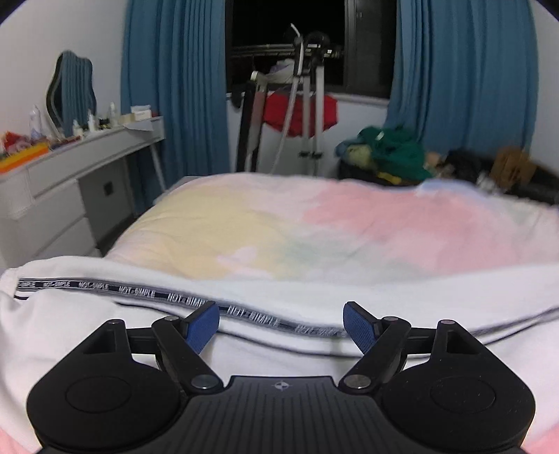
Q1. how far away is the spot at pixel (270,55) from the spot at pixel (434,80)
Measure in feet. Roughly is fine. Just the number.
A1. 4

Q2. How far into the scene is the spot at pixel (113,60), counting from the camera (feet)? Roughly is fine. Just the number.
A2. 4

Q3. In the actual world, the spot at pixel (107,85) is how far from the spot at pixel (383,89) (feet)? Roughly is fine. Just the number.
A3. 6

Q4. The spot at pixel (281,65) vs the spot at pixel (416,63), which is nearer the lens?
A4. spot at pixel (416,63)

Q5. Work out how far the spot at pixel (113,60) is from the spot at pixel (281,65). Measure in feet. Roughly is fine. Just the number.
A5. 5

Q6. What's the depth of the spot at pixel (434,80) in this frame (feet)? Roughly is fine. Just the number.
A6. 4

